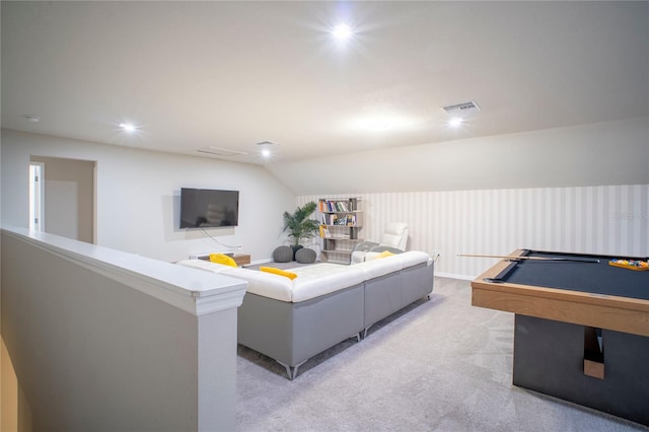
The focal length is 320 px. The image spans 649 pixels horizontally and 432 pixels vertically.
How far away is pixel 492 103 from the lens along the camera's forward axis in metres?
3.22

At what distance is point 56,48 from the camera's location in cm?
216

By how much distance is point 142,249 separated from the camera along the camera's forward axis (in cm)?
583

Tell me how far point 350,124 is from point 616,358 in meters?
3.21

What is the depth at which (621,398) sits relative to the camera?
6.56ft

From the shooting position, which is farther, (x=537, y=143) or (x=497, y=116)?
(x=537, y=143)

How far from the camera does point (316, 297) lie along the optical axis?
261cm

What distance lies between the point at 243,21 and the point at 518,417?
288 centimetres

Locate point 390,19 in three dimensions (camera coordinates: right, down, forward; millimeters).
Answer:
(372, -1100, 1809)

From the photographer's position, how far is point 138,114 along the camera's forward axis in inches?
144

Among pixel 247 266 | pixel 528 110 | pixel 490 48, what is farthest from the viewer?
pixel 247 266

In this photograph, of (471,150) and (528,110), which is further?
(471,150)

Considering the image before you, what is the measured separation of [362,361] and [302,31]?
2.50m

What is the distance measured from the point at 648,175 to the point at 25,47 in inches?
261

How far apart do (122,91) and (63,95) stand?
653 millimetres

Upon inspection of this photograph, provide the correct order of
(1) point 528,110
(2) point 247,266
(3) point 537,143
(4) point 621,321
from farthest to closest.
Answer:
(2) point 247,266, (3) point 537,143, (1) point 528,110, (4) point 621,321

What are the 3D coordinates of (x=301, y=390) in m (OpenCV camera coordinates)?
(-0.16, 1.24, 2.29)

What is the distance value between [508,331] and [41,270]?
4334 mm

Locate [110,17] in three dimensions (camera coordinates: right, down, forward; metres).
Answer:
(-1.21, -1.11, 1.81)

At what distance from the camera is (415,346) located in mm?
3021

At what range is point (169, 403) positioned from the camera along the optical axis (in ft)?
3.79

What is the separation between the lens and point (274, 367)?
264 cm

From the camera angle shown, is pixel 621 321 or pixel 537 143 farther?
pixel 537 143
